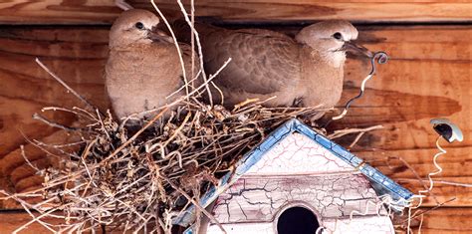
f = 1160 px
Figure out the length of the peaked roof at (319, 138). In feet, please. -> About 0.8 ft
Planning a pinch grasp on the bird at (278, 62): how wide is it? In feet, please. -> About 0.3 ft
